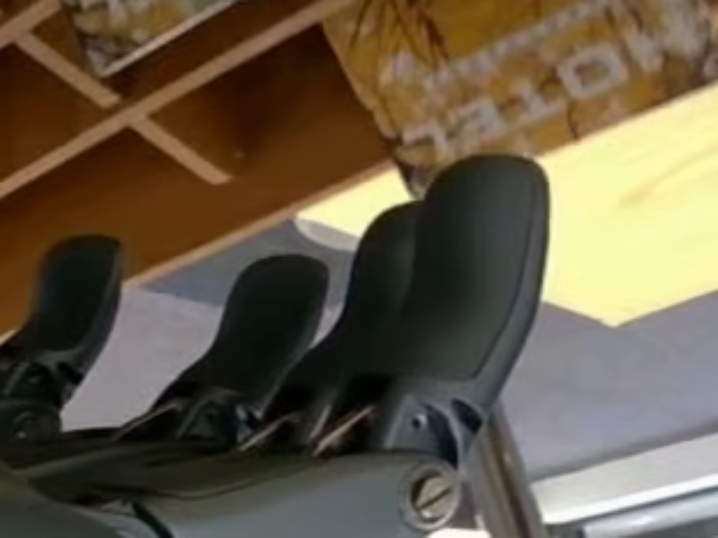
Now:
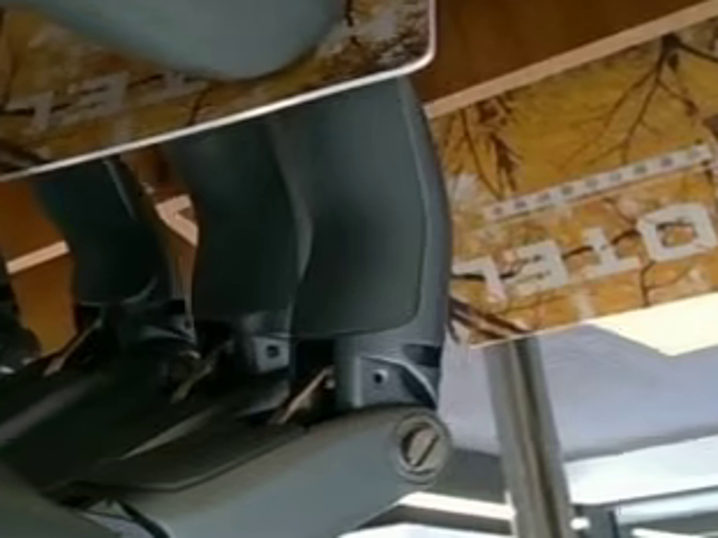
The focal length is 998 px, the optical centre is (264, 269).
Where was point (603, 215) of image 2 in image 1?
[527, 68]
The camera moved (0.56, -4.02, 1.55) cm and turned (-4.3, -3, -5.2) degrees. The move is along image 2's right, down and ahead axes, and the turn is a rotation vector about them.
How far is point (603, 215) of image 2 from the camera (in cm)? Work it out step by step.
Match in image 1: (527, 68)
Lens distortion: small
Without the rotation = (527, 68) rotated by (4.3, 3, 5.2) degrees = (610, 13)
Shift in y = 13 - 215 = -202 px
Pixels from centre = 13 - 269 = -256 px
Depth = (focal length * move down - pixels from centre * move ahead) / shift = (998 * (-4.02) - (-256) * 1.55) / (-202) = (-4011.96 - (-396.8)) / (-202) = -3615.16 / (-202) = 17.9 cm
